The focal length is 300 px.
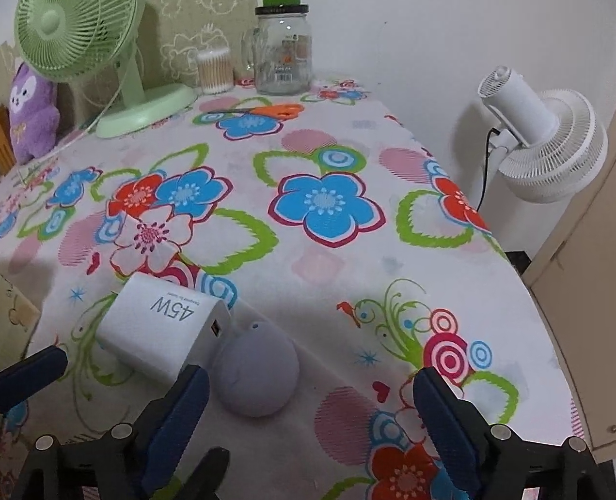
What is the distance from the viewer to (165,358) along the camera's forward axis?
0.109 m

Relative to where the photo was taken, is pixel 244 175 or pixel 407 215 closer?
pixel 407 215

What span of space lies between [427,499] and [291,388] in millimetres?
82

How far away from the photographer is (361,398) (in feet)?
0.397

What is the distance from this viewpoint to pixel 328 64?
484 mm

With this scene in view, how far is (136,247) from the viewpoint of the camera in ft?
0.615

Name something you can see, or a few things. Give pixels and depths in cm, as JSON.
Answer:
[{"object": "white fan", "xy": [540, 143], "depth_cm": 41.4}]

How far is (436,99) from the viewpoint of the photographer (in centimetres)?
55.4

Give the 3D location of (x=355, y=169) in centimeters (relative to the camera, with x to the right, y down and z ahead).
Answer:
(4.0, -6.9, 24.6)

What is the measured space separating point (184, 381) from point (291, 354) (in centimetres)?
5.1

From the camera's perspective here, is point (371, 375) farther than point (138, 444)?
Yes

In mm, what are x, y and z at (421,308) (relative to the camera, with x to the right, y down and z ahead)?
(63, 31, 154)

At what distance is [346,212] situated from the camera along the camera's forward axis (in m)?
0.208

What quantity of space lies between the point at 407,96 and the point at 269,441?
64.1 cm

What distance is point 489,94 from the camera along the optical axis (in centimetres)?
41.6

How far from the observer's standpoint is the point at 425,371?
0.325 ft
